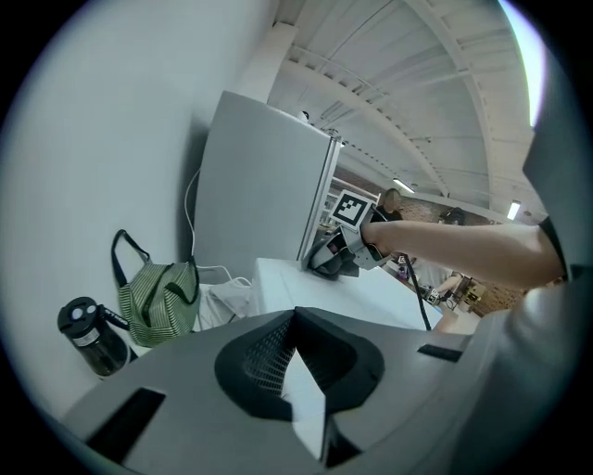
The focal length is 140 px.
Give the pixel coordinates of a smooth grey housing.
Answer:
(445,399)

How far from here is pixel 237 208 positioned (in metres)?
0.535

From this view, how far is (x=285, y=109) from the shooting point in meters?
2.300

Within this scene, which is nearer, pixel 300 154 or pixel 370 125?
pixel 300 154

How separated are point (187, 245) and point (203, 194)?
0.341 metres

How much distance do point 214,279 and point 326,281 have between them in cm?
52.4

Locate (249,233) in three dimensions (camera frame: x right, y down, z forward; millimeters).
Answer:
(-204, 1, 587)

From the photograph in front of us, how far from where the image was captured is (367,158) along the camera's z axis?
126.99 inches

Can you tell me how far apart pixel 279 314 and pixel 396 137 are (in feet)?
11.035

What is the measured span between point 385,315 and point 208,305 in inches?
19.08

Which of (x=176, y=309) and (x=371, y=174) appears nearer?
(x=176, y=309)

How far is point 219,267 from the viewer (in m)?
0.559

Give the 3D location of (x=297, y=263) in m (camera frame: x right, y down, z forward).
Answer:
(0.003, 0.075, 0.336)

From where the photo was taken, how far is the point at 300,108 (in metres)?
2.186

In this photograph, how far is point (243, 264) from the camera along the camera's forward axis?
0.613 metres

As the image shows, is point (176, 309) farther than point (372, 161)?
No

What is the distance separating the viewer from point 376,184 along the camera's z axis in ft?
12.864

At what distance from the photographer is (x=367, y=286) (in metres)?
0.300
